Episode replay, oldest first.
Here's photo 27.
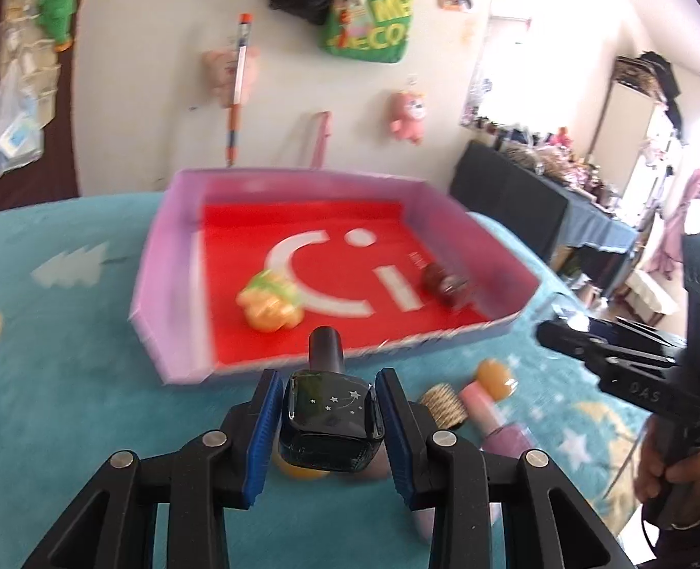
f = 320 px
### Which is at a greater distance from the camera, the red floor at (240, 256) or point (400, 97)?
Point (400, 97)

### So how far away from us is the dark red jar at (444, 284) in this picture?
Roughly 29.5 cm

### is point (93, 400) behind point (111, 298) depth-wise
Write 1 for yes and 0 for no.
0

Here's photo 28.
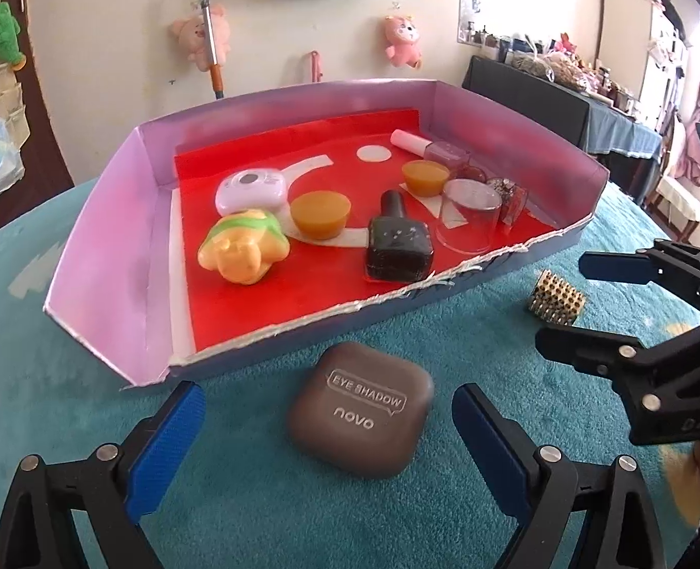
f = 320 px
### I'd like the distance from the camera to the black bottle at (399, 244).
Roughly 15.7 cm

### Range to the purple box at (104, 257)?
Roughly 11.9 cm

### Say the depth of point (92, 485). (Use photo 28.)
Roughly 4.3 cm

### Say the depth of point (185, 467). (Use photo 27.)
Roughly 5.8 cm

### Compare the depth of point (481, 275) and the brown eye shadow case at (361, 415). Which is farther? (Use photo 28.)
Point (481, 275)

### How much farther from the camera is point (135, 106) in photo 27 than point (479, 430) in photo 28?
77.1 cm

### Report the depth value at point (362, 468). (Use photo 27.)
Roughly 10.4 cm

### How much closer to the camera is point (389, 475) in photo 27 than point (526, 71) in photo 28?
81.7 cm

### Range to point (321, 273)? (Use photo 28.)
Roughly 17.3 cm

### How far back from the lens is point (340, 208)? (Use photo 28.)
Roughly 18.8 cm

